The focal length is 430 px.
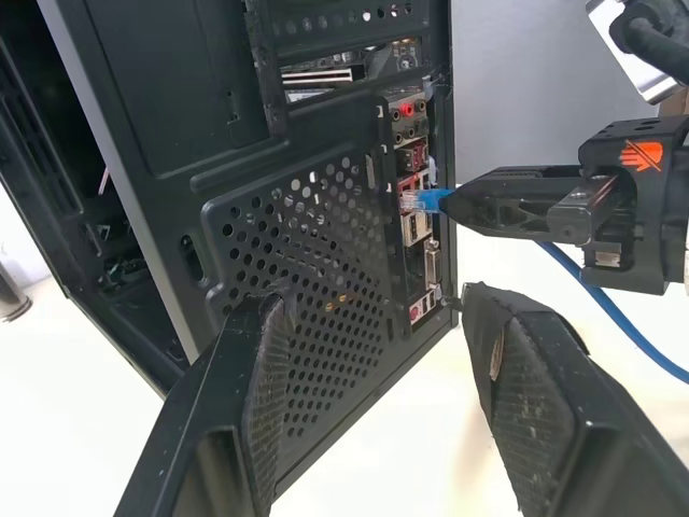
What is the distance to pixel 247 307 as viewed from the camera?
0.285ft

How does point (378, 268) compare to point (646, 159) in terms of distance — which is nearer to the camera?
point (646, 159)

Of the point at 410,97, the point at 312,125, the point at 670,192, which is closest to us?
the point at 670,192

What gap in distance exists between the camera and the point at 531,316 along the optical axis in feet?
0.244

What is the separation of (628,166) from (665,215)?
0.81 inches

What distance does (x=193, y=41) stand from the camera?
0.140 meters

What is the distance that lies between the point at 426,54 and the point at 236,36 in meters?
0.120

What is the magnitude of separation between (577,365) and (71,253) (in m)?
0.487

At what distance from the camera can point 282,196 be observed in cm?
18.3

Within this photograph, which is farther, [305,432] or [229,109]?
[305,432]

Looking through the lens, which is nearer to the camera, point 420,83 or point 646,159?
point 646,159

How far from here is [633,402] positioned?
0.061m

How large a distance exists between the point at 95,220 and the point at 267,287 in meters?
0.335

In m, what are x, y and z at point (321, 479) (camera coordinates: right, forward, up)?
(-0.013, 0.236, -0.122)

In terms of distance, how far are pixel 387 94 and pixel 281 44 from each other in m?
0.068

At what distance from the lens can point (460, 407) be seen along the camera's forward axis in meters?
0.263

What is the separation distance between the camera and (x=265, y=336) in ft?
0.252

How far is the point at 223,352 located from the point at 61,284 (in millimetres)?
464

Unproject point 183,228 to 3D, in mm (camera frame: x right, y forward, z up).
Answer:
(-59, 154, 12)

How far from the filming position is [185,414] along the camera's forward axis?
0.204 ft

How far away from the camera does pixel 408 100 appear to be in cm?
22.9

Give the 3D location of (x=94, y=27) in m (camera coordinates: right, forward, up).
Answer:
(-0.072, 0.120, 0.067)

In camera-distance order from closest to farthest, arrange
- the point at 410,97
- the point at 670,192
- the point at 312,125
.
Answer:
1. the point at 670,192
2. the point at 312,125
3. the point at 410,97
